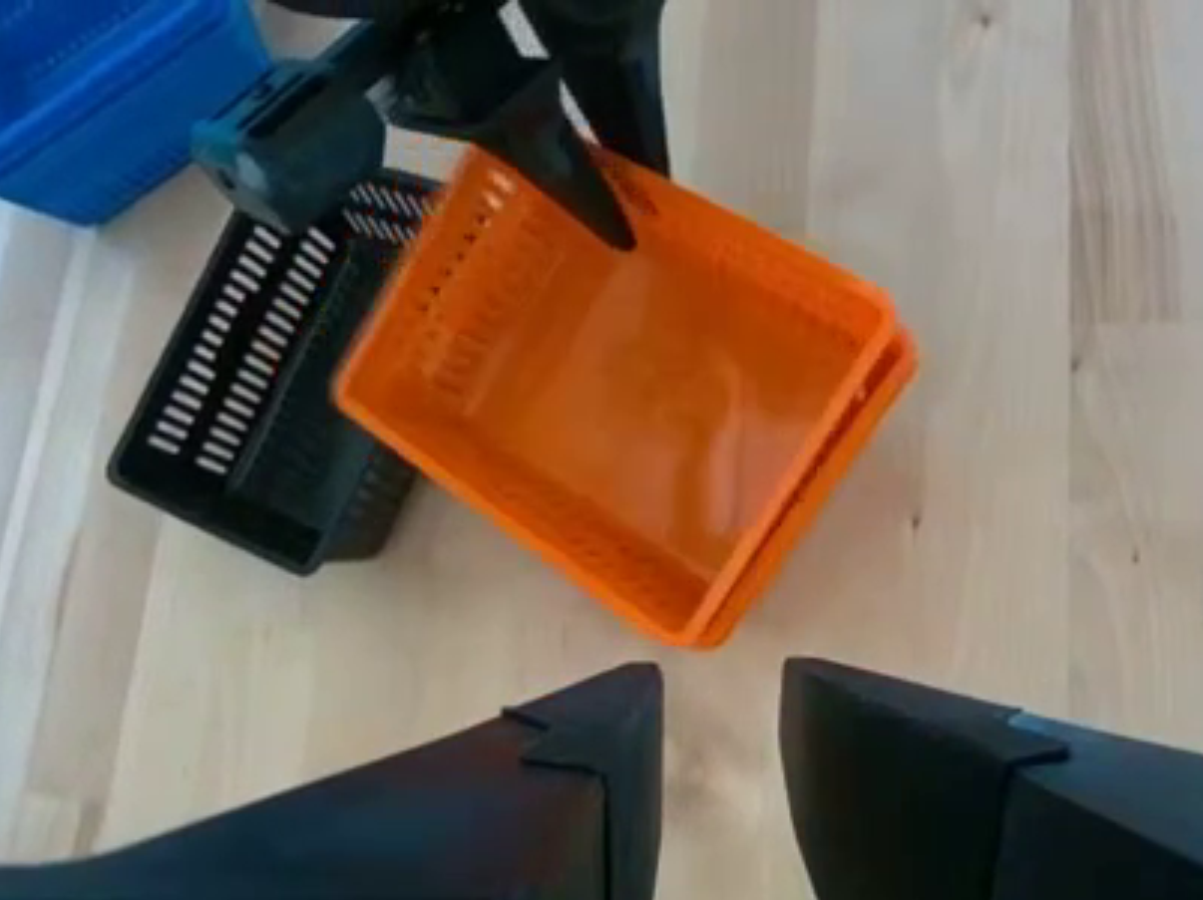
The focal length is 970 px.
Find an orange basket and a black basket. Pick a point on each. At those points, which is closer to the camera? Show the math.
Orange basket: at (635, 393), depth ~ 36.8 cm
Black basket: at (243, 458), depth ~ 41.2 cm
Depths: 36.8 < 41.2
Closer to the camera: orange basket
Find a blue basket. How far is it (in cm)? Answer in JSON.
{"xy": [151, 55], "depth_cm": 41.4}
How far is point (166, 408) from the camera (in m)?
0.378
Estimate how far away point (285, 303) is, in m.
0.398
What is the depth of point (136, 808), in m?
0.391
